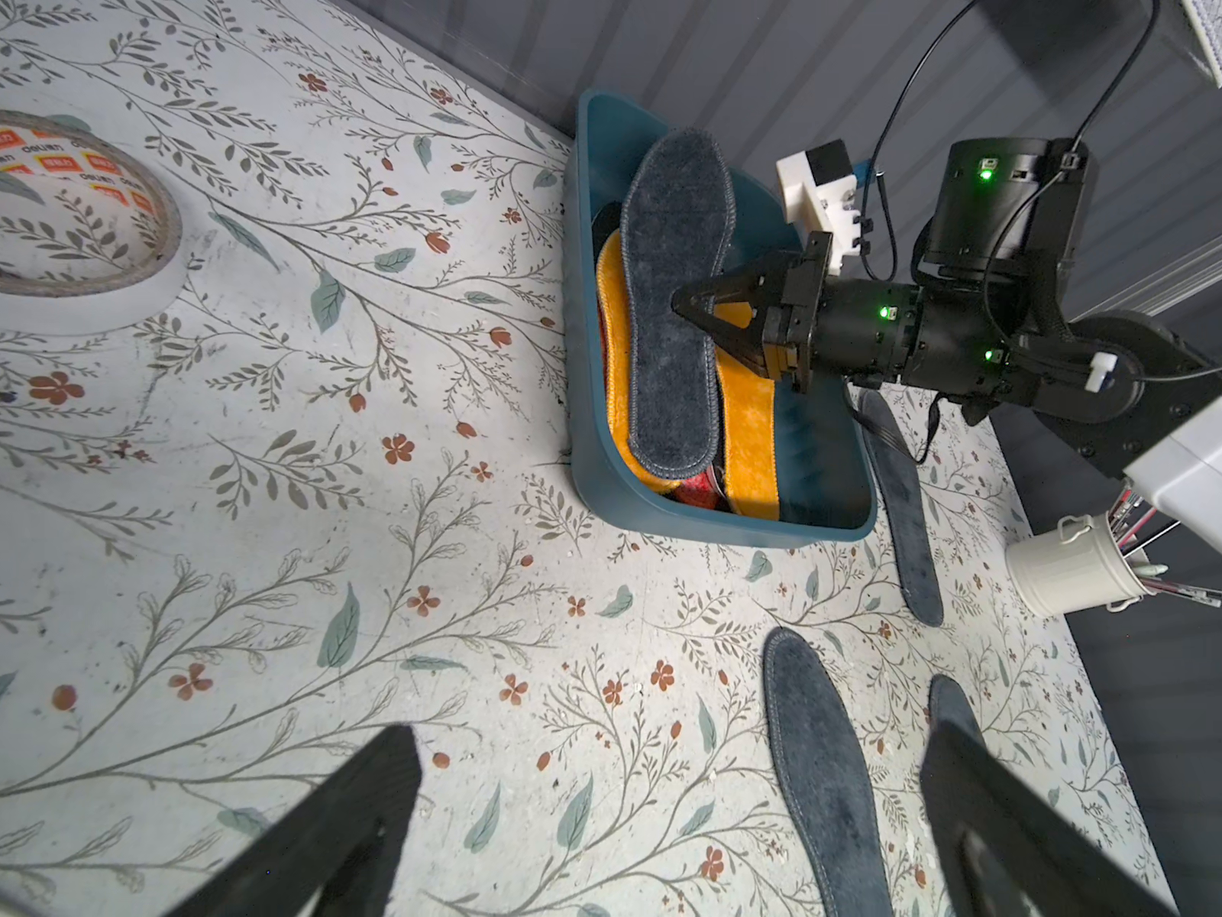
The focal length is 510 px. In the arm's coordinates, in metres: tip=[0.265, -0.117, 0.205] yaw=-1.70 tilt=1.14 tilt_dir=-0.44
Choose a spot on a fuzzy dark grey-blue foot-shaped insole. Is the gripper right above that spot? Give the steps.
Fuzzy dark grey-blue foot-shaped insole: pixel (680, 196)
Spot straight below the gripper: (433, 789)
Gap right in the picture ≈ 0.067 m
Gap up in the picture ≈ 0.343 m
Picture right, in the arm's axes = (cos(yaw), sin(yaw)) = (cos(-1.70), sin(-1.70)) = (-0.129, -0.992)
Picture up, in the arm's axes = (-sin(yaw), cos(yaw)) = (0.992, -0.129)
Move = gap right × picture right + gap up × picture up = 0.067 × (-0.129, -0.992) + 0.343 × (0.992, -0.129) = (0.332, -0.111) m
Goal = tip + move = (0.265, -0.117) + (0.332, -0.111) = (0.597, -0.228) m
Distance to move = √(0.332² + (-0.111)²) = 0.350 m
Lined up (within 0.02 m)? 0.350 ≥ 0.02, so no
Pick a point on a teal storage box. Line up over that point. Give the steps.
Teal storage box: pixel (829, 507)
Spot straight below the gripper: (433, 789)
Gap right in the picture ≈ 0.253 m
Gap up in the picture ≈ 0.186 m
Picture right, in the arm's axes = (cos(yaw), sin(yaw)) = (cos(-1.70), sin(-1.70)) = (-0.129, -0.992)
Picture up, in the arm's axes = (-sin(yaw), cos(yaw)) = (0.992, -0.129)
Move = gap right × picture right + gap up × picture up = 0.253 × (-0.129, -0.992) + 0.186 × (0.992, -0.129) = (0.152, -0.275) m
Goal = tip + move = (0.265, -0.117) + (0.152, -0.275) = (0.417, -0.392) m
Distance to move = √(0.152² + (-0.275)²) = 0.314 m
Lined up before moving (within 0.02 m)? 0.314 ≥ 0.02, so no
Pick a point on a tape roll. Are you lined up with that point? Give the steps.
Tape roll: pixel (65, 250)
Spot straight below the gripper: (433, 789)
Gap right in the picture ≈ -0.205 m
Gap up in the picture ≈ 0.190 m
Picture right, in the arm's axes = (cos(yaw), sin(yaw)) = (cos(-1.70), sin(-1.70)) = (-0.129, -0.992)
Picture up, in the arm's axes = (-sin(yaw), cos(yaw)) = (0.992, -0.129)
Move = gap right × picture right + gap up × picture up = -0.205 × (-0.129, -0.992) + 0.190 × (0.992, -0.129) = (0.215, 0.179) m
Goal = tip + move = (0.265, -0.117) + (0.215, 0.179) = (0.480, 0.062) m
Distance to move = √(0.215² + 0.179²) = 0.280 m
Lined up (within 0.02 m)? 0.280 ≥ 0.02, so no
